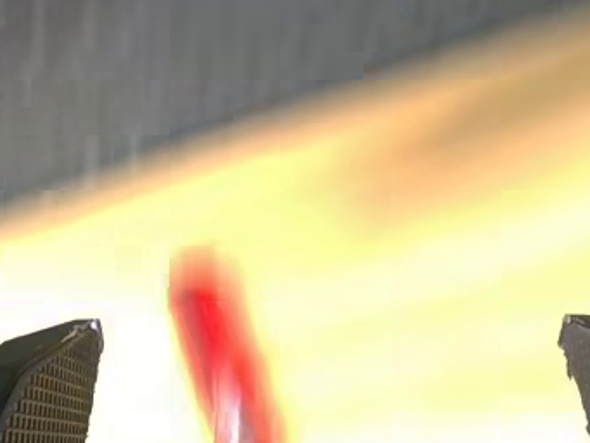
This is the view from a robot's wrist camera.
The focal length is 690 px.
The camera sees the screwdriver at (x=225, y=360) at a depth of 0.251 metres.
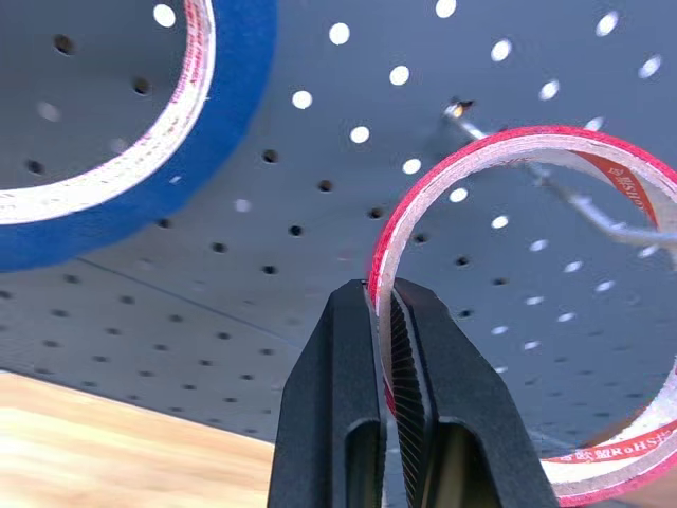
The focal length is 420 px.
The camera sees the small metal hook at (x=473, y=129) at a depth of 0.139 metres.
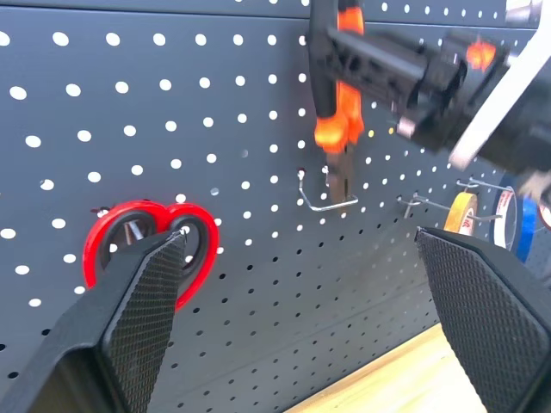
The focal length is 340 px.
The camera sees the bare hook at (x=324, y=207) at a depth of 0.286 metres.
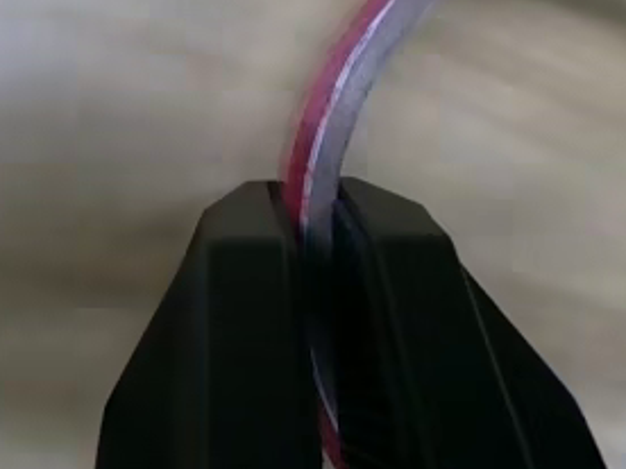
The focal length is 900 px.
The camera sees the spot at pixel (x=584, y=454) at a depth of 0.069 metres.
